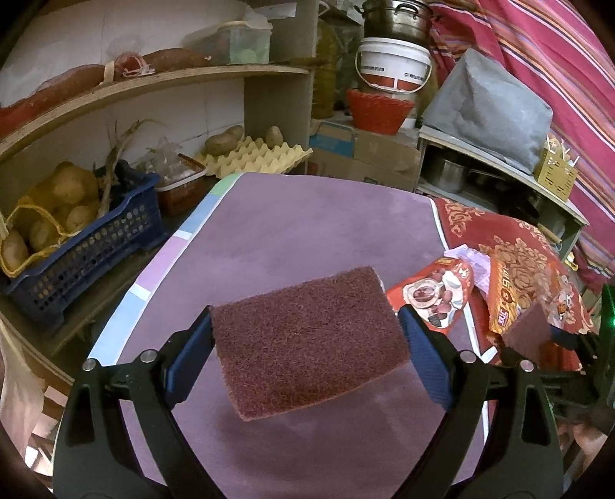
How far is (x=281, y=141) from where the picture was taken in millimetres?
694

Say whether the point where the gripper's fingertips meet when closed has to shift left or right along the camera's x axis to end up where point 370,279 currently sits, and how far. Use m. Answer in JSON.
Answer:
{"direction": "right", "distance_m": 0.030}

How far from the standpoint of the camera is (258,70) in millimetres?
405

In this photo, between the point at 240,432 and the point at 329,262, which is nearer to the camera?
the point at 240,432

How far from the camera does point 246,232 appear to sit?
0.29 metres

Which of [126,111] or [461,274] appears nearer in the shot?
[461,274]

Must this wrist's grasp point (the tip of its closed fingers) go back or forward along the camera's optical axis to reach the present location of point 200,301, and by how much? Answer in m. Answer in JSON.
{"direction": "forward", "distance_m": 0.080}

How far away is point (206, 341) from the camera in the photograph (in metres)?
0.09

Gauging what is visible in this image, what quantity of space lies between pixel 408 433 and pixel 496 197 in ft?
3.32

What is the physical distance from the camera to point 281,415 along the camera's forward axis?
13.7 centimetres

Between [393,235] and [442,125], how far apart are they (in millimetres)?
749

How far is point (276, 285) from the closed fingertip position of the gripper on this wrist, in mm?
108

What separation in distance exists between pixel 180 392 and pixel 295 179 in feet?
1.26

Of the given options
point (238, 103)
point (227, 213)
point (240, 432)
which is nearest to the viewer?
point (240, 432)

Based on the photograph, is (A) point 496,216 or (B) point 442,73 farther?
(B) point 442,73

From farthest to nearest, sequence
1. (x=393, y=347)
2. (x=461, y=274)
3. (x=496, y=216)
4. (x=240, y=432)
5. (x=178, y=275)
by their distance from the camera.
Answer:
1. (x=496, y=216)
2. (x=178, y=275)
3. (x=461, y=274)
4. (x=240, y=432)
5. (x=393, y=347)

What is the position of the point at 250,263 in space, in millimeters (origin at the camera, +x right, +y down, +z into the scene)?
(-62, 21, 254)

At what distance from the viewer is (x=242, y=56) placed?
415 mm

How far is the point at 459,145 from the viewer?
23.94 inches

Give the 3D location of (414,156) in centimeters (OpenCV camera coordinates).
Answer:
(29.4, -24.4, 57.8)

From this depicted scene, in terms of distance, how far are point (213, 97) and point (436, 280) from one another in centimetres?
75.9

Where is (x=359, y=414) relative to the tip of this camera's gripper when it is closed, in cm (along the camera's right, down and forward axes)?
(3.8, 9.1, 0.8)

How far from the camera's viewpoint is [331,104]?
799mm

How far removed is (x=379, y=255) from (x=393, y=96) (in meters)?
0.77

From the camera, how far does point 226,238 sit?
283 millimetres

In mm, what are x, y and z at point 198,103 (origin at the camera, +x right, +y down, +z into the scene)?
(-325, -417, 561)

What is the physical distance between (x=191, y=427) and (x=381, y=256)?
0.850 feet
